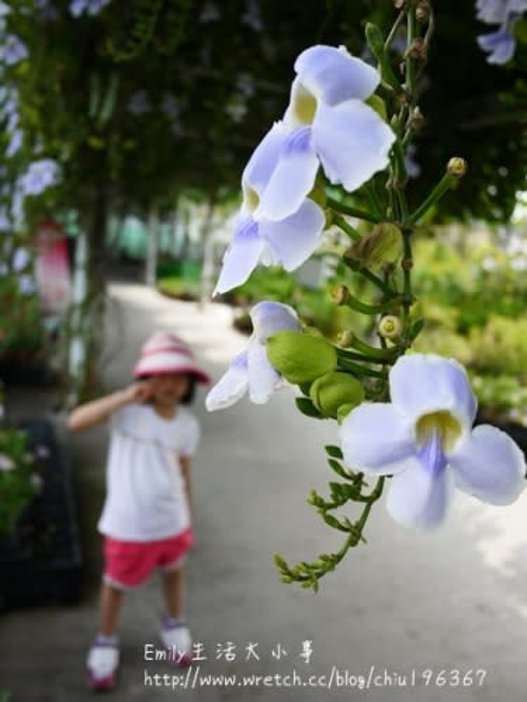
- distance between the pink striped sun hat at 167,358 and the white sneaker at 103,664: 85.1 cm
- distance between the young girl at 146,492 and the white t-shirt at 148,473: 6.0 cm
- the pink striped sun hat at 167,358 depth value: 323.3 cm
